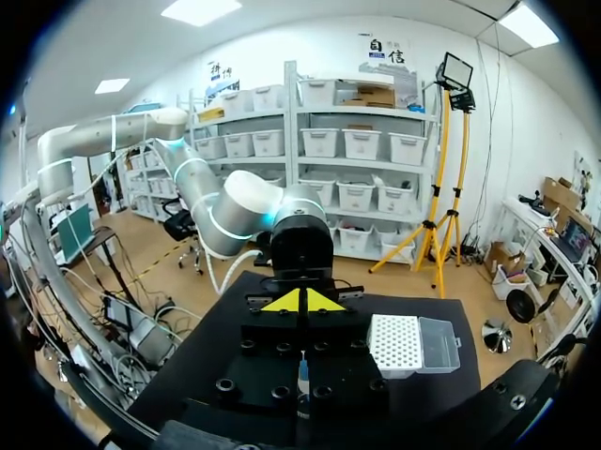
- direct distance the surface at x=328, y=184–the surface at x=350, y=101: 0.7 m
- the surface at x=390, y=148 / the surface at x=380, y=191 distance: 0.3 m
- estimated depth of the surface at x=376, y=57: 1.4 m
- camera range to the surface at x=380, y=191: 1.5 m
- the surface at x=272, y=192 depth estimate: 0.4 m
- farther one between the surface at x=328, y=184 and the surface at x=390, y=148: the surface at x=328, y=184
